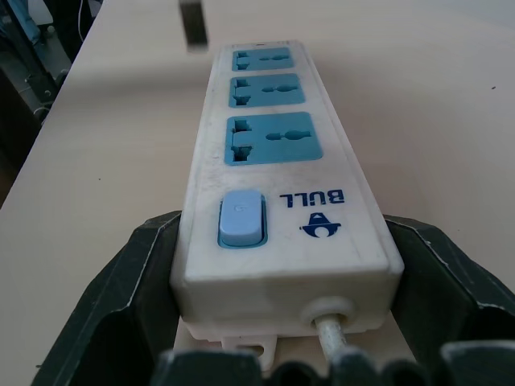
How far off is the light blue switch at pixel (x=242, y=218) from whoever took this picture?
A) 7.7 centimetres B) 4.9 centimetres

A) 7.7 centimetres

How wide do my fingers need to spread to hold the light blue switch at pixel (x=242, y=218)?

1.1 centimetres

